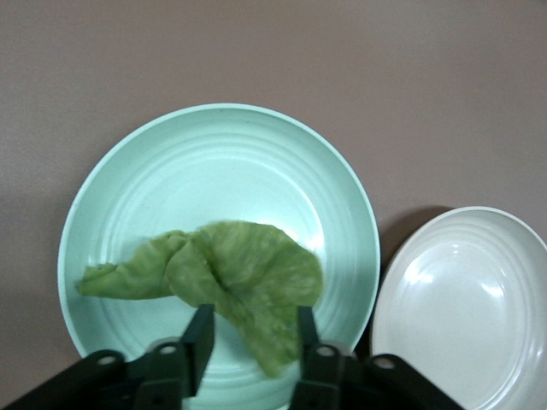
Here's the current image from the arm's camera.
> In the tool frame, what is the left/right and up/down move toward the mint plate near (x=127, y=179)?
Shift 81 millimeters to the left and 76 millimeters up.
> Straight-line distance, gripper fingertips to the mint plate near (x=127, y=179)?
That's about 120 millimeters.
